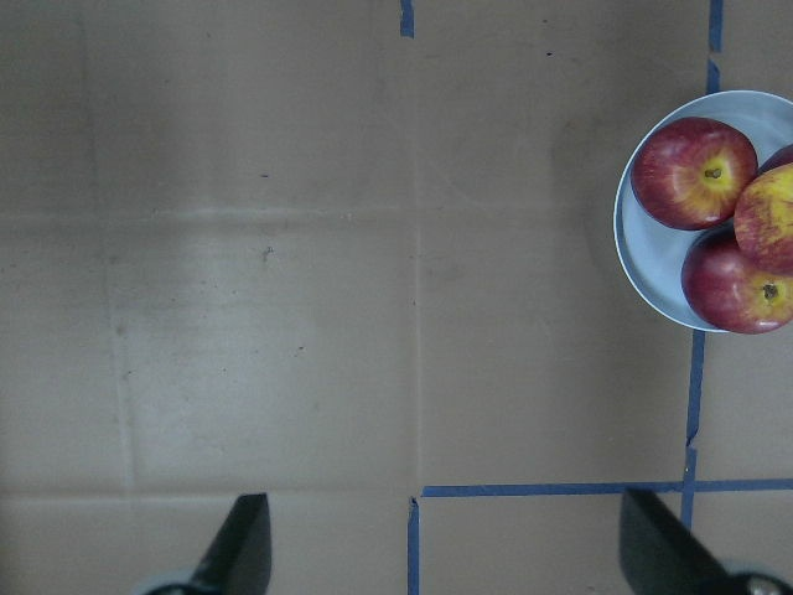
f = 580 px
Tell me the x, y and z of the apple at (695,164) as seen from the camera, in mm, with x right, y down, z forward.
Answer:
(201, -91, 388)
